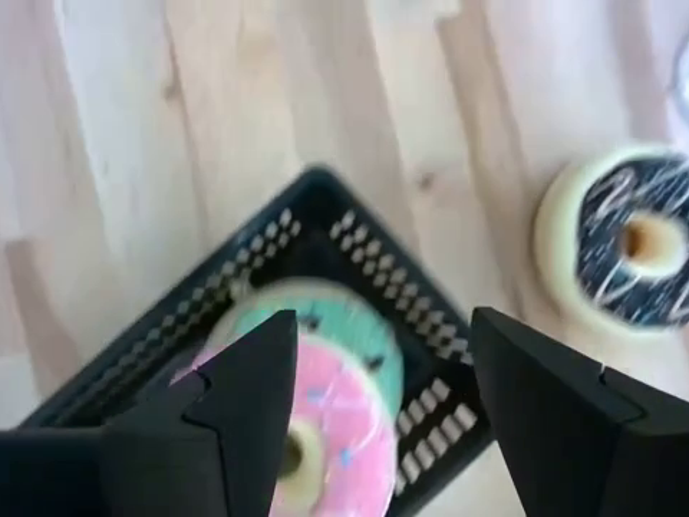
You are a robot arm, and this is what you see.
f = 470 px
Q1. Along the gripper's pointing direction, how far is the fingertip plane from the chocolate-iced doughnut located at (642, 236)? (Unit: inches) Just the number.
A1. 3.3

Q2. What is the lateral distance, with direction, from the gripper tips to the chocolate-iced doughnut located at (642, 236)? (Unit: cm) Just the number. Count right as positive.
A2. 10.8

